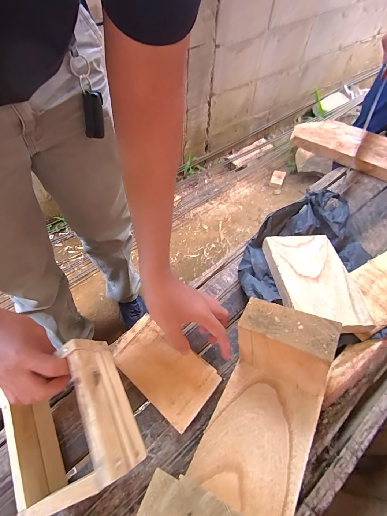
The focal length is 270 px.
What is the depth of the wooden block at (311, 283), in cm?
45.9
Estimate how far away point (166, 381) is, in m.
0.42
